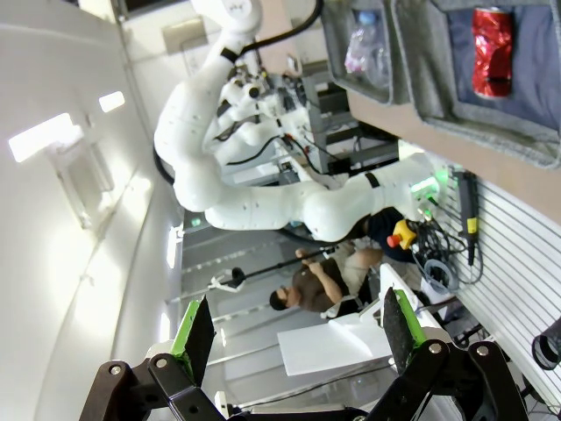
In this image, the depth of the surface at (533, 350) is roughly 1.4 feet.
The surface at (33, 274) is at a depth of 5.0 feet.
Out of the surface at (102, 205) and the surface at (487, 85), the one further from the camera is the surface at (102, 205).
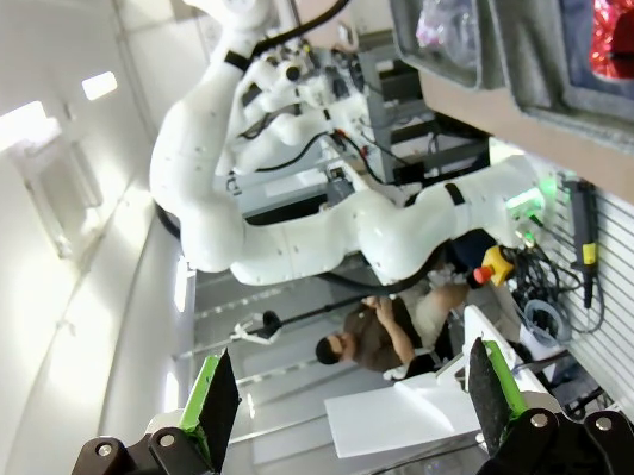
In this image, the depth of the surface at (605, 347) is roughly 2.4 feet.
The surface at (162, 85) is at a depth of 16.9 feet.
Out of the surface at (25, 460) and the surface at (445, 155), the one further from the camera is the surface at (445, 155).
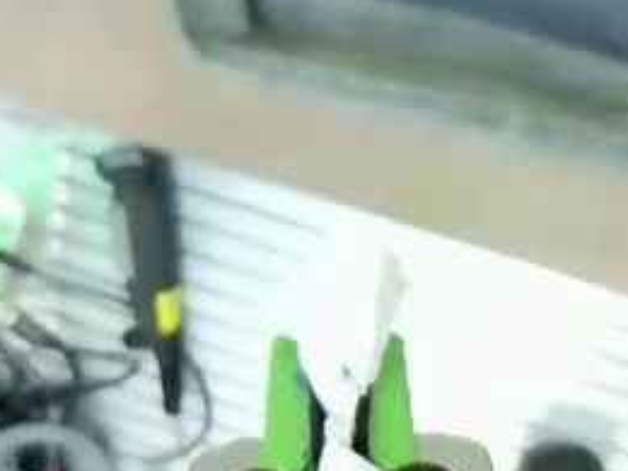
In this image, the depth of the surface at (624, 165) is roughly 1.2 feet.
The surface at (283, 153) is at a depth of 1.6 feet.
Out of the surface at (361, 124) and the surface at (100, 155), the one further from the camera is the surface at (100, 155).
